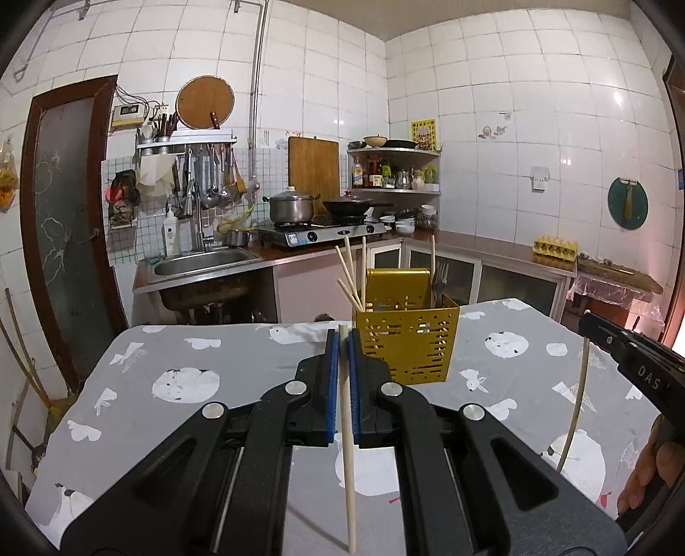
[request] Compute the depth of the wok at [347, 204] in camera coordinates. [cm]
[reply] 155 centimetres
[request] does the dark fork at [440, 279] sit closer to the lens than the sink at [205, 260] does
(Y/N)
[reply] Y
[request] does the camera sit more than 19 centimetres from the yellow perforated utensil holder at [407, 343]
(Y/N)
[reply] Y
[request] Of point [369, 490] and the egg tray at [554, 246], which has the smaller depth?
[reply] point [369, 490]
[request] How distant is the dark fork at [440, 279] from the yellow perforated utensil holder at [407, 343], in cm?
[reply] 12 centimetres
